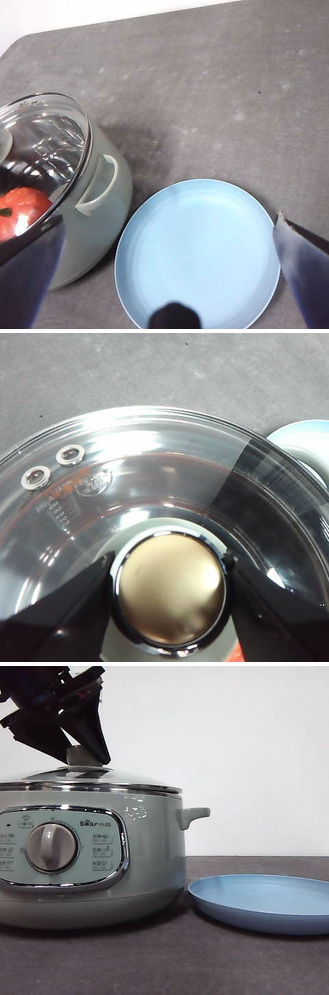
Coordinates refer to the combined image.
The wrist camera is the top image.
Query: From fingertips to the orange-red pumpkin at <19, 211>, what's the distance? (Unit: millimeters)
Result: roughly 315 millimeters
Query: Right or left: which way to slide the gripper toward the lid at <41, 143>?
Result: left
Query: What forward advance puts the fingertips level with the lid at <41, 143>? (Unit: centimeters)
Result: roughly 34.4 centimeters
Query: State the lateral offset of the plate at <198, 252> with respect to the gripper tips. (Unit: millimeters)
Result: right 36 millimeters
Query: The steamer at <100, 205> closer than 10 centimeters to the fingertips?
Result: no
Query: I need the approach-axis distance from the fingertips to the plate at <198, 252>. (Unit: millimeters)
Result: roughly 205 millimeters
